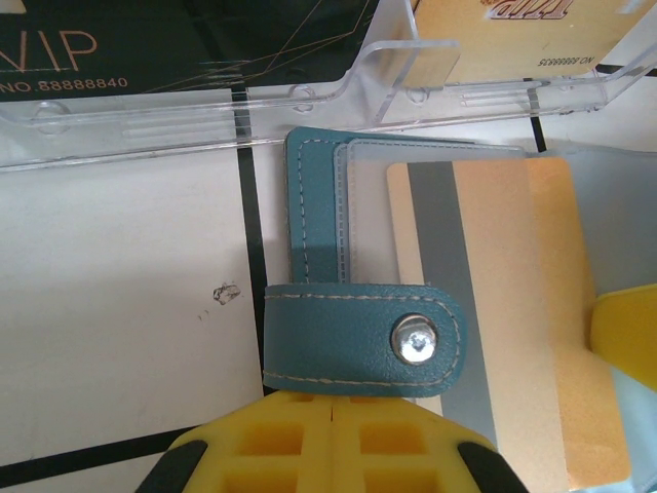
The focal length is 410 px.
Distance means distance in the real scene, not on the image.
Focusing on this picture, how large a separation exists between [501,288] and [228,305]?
0.071 metres

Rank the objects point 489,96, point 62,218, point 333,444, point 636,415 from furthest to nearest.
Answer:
point 489,96, point 636,415, point 62,218, point 333,444

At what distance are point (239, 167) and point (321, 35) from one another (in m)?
0.038

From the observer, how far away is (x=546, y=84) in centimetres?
14.2

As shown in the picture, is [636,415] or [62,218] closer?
[62,218]

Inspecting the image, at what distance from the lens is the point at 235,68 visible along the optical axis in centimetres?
9.9

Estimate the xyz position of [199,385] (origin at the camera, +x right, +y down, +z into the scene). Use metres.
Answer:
(-0.029, 0.031, 0.091)

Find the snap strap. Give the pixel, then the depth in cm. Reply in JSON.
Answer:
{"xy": [359, 339], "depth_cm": 7.4}

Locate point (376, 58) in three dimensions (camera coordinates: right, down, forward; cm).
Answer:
(1.4, -5.4, 11.5)

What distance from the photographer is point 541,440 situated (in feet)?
0.336

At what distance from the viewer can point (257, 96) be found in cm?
10.8

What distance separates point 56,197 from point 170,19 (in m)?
0.046

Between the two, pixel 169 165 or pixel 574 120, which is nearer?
pixel 169 165

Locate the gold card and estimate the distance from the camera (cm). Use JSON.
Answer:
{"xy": [513, 308], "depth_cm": 10.8}

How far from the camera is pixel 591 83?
15.0 cm

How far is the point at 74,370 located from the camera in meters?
0.085

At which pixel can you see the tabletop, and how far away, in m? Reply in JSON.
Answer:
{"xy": [123, 288], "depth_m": 0.091}

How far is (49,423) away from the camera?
8.2cm

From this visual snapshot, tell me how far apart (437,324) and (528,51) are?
3.90 inches

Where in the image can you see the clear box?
(308,98)

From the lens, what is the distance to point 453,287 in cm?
10.5
